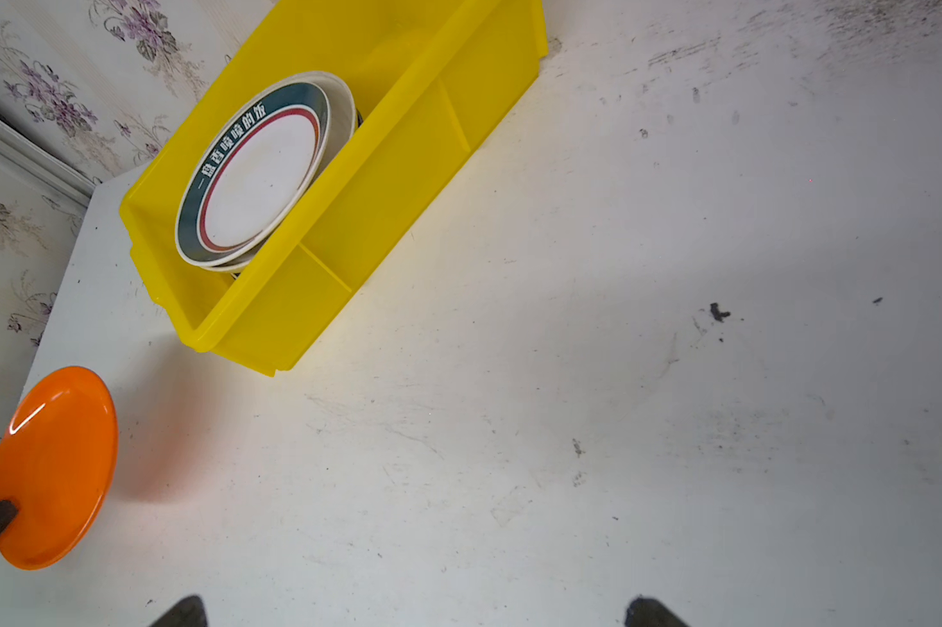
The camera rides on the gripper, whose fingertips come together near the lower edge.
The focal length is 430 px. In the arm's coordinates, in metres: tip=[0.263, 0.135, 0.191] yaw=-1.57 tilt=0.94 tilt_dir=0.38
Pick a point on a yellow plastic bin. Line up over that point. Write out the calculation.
Yellow plastic bin: at (436, 58)
Going straight down, the gripper lands at: (553, 581)
Error right in the picture ≈ -0.022 m
Error up in the picture ≈ 0.305 m
Picture right, in the arm's axes = (cos(yaw), sin(yaw)) = (cos(-1.57), sin(-1.57)) = (0.001, -1.000)
Picture up, in the arm's axes = (-sin(yaw), cos(yaw)) = (1.000, 0.001)
Move = error right × picture right + error up × picture up = -0.022 × (0.001, -1.000) + 0.305 × (1.000, 0.001) = (0.305, 0.022) m
Target = tip + move = (0.263, 0.135) + (0.305, 0.022) = (0.568, 0.157) m
Distance to move = √(0.305² + 0.022²) = 0.306 m
Lined up before moving (within 0.02 m)? 0.306 ≥ 0.02, so no
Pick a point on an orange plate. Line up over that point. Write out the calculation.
Orange plate: at (60, 442)
Going straight down, the gripper lands at: (553, 581)
Error right in the picture ≈ -0.386 m
Error up in the picture ≈ 0.101 m
Picture right, in the arm's axes = (cos(yaw), sin(yaw)) = (cos(-1.57), sin(-1.57)) = (0.001, -1.000)
Picture up, in the arm's axes = (-sin(yaw), cos(yaw)) = (1.000, 0.001)
Move = error right × picture right + error up × picture up = -0.386 × (0.001, -1.000) + 0.101 × (1.000, 0.001) = (0.101, 0.386) m
Target = tip + move = (0.263, 0.135) + (0.101, 0.386) = (0.364, 0.521) m
Distance to move = √(0.101² + 0.386²) = 0.399 m
Lined up before moving (within 0.02 m)? 0.399 ≥ 0.02, so no
